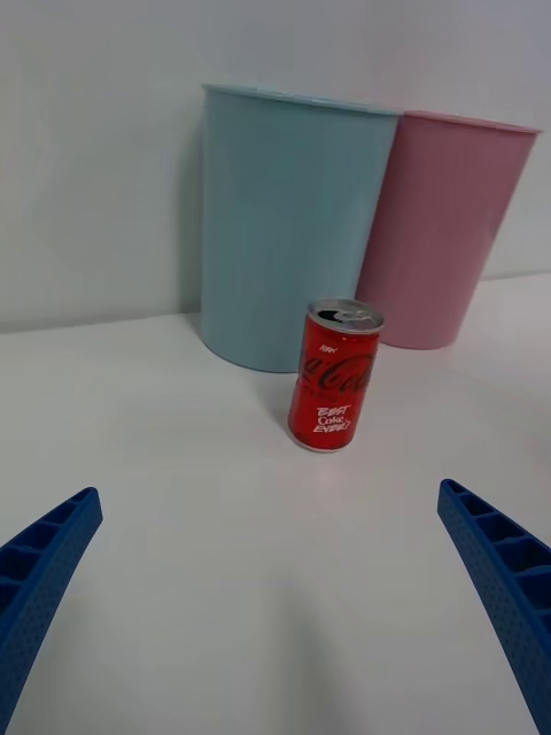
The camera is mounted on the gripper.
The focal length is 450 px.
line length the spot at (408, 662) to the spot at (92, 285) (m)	0.412
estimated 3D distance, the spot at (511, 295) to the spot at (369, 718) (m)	0.663
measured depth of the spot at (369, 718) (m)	0.183
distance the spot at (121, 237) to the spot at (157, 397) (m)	0.176
